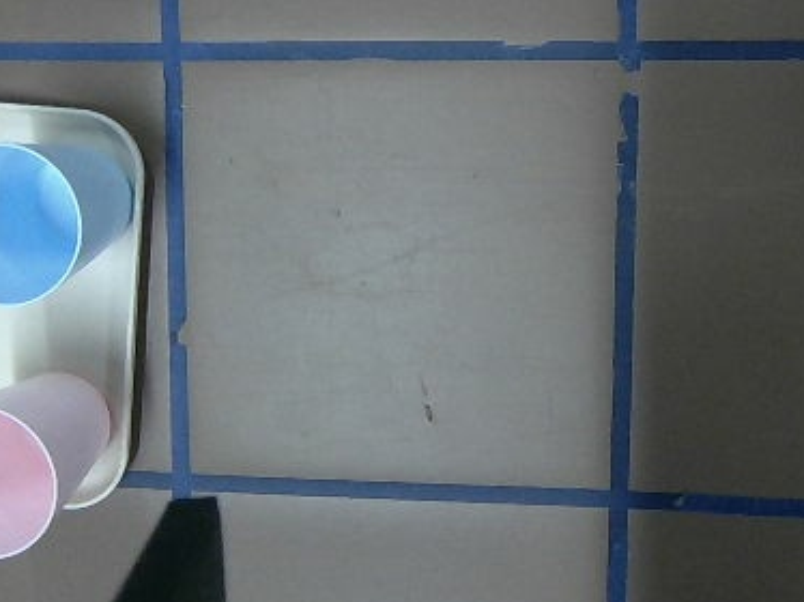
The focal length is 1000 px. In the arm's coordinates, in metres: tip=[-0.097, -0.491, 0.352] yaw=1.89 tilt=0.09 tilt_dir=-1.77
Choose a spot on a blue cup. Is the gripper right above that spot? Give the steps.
Blue cup: at (20, 216)
Going straight down, the gripper lands at: (526, 216)
Error right in the image ≈ -0.262 m
Error up in the image ≈ 0.007 m
Image right, in the arm's axes = (cos(yaw), sin(yaw)) = (cos(1.89), sin(1.89)) = (-0.314, 0.949)
Image up, in the arm's axes = (-sin(yaw), cos(yaw)) = (-0.949, -0.314)
Move = error right * image right + error up * image up = -0.262 * (-0.314, 0.949) + 0.007 * (-0.949, -0.314) = (0.076, -0.251) m
Target = tip + move = (-0.097, -0.491) + (0.076, -0.251) = (-0.021, -0.742) m
Length of the move = sqrt(0.076^2 + (-0.251)^2) = 0.262 m
Lined up (within 0.02 m)? 0.262 >= 0.02, so no
